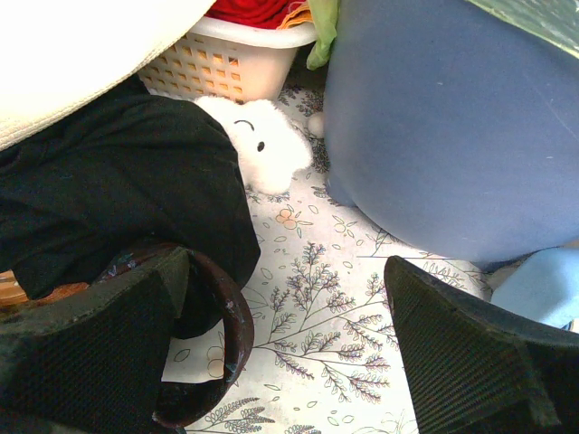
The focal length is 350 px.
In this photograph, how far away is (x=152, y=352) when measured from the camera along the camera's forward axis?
11.5 centimetres

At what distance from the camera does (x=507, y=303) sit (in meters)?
0.23

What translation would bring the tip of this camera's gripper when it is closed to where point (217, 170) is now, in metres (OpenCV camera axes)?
(-0.039, -0.045, 0.051)

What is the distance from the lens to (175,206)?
0.18m

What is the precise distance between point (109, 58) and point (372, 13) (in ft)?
0.40

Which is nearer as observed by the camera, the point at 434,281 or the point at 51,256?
the point at 434,281

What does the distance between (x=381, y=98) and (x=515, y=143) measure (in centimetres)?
6.5

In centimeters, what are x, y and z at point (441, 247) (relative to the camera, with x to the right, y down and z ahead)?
(9.3, 1.5, 21.6)

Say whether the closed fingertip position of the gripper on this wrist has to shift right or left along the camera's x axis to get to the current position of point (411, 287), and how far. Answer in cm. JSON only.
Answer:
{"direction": "right", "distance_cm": 4.3}

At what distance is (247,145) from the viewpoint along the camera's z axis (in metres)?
0.25

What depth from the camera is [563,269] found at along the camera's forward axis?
19.3 centimetres

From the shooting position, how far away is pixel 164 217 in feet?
0.57

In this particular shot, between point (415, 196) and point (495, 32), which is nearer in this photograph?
point (495, 32)

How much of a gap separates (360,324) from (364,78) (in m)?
0.15

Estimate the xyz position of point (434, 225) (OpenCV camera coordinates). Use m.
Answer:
(0.084, 0.001, 0.202)

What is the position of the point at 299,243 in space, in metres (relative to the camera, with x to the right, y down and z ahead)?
(0.008, 0.015, 0.257)

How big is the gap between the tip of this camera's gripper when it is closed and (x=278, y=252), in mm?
103

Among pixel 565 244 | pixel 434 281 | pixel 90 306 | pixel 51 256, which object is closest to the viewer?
pixel 90 306

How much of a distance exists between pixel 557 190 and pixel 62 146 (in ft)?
0.74

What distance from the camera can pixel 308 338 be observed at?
224 mm

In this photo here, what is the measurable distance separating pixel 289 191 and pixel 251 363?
0.13 metres

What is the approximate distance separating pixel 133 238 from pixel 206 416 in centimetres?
11.2

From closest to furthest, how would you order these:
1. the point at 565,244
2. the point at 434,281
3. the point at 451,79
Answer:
the point at 434,281 → the point at 451,79 → the point at 565,244

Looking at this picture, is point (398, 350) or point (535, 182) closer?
point (535, 182)

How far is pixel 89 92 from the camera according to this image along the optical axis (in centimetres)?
16.1

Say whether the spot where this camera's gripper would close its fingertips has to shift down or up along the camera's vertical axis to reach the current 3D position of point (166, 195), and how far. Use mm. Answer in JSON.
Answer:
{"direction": "up", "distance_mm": 29}

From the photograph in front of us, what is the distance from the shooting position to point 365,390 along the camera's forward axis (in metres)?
0.21
